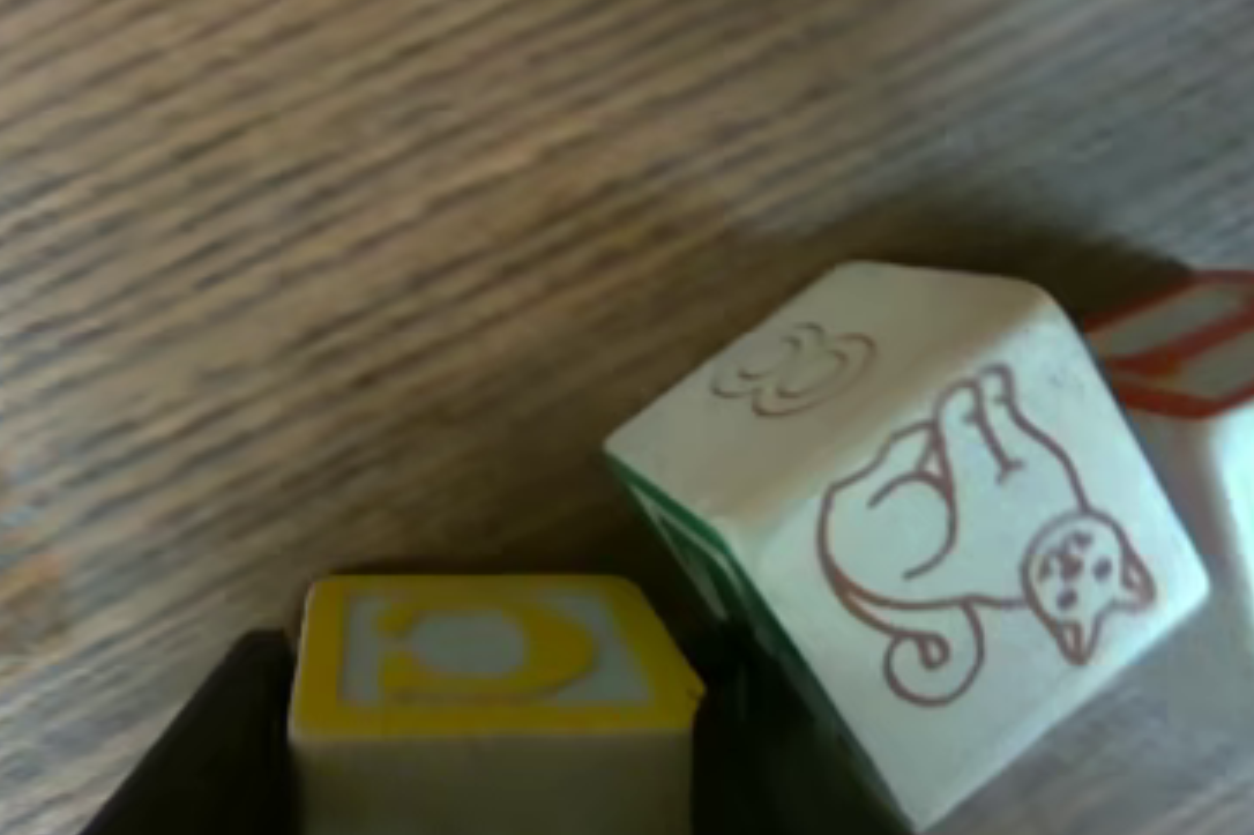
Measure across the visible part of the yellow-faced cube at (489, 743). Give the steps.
Physical size: about 2.7 cm
Endpoints: (292, 743), (687, 743)
Apparent size = 687 - 292 = 395 px
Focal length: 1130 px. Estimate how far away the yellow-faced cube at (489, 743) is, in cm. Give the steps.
Distance from the camera = focal length * physical size / apparent size = 1130 * 2.7 / 395 = 7.7 cm
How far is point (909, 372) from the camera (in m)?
0.084
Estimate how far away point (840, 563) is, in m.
0.081
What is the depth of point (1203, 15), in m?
0.118
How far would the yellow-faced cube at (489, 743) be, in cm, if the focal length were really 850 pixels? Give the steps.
Distance from the camera = focal length * physical size / apparent size = 850 * 2.7 / 395 = 5.8 cm
